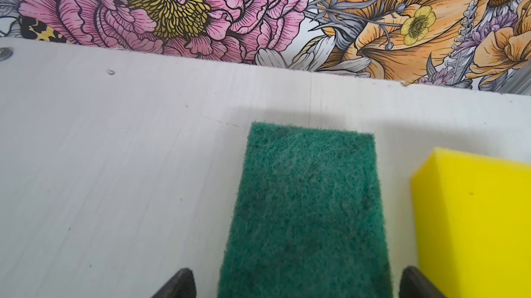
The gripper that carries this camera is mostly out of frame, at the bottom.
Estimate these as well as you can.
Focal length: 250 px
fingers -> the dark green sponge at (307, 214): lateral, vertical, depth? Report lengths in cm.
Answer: right by 0.5cm, then up by 1.0cm, then forward by 2.5cm
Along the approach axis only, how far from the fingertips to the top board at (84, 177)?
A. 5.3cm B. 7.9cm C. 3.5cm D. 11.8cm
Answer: A. 5.3cm
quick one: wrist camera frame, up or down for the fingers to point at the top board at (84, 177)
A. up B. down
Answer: A. up
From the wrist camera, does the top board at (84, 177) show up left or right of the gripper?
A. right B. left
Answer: B. left
